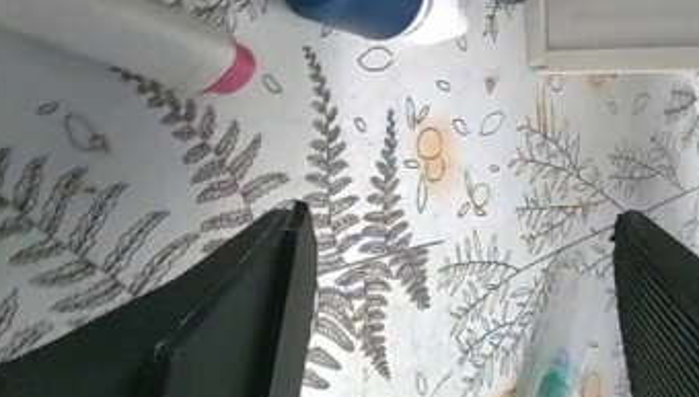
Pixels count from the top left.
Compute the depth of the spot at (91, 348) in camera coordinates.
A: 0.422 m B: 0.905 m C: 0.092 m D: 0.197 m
C
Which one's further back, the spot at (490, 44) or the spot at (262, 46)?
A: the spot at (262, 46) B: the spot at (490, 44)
B
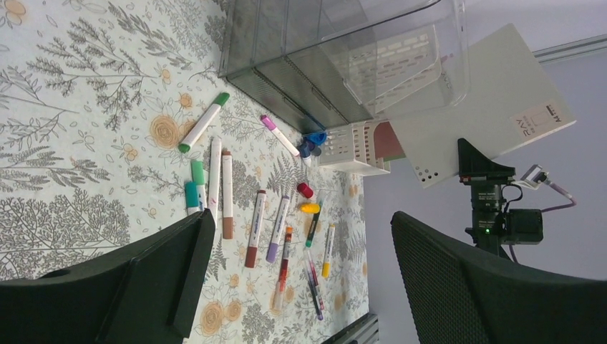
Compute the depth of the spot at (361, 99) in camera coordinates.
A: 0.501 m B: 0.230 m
A
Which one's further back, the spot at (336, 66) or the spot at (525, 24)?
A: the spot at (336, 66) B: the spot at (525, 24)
B
